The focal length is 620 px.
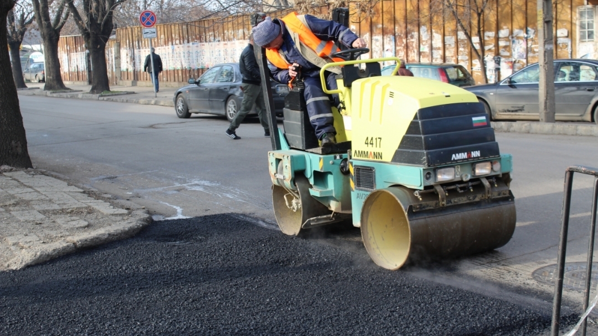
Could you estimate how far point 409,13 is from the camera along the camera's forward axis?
21453 millimetres

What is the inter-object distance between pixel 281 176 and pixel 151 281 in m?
1.60

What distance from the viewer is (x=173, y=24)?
31.0 m

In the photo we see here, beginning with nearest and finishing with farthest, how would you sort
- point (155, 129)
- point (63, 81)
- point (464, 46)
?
point (155, 129)
point (464, 46)
point (63, 81)

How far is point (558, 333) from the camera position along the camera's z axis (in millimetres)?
3135

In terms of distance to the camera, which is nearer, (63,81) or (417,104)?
(417,104)

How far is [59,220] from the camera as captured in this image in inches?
241

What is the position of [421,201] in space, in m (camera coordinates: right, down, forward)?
(0.86, 0.24, 4.35)

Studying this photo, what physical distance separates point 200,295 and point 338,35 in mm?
2544

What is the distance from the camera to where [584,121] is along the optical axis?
13898 mm

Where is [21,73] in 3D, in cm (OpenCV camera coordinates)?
(-1610, -552, 3603)

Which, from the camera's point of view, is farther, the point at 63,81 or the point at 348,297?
the point at 63,81

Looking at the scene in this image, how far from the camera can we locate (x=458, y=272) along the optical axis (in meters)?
4.70

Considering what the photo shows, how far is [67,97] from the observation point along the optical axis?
28.1 metres

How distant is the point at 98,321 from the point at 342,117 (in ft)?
8.69

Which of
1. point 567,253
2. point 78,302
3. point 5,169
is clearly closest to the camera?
point 78,302

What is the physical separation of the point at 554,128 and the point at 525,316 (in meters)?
9.61

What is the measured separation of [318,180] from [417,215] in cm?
130

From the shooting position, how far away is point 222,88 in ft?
49.6

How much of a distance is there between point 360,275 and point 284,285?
59 centimetres

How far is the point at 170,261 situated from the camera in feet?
16.3

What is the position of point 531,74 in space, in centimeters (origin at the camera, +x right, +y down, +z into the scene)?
(531, -213, 1414)

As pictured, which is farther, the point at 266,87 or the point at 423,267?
the point at 266,87
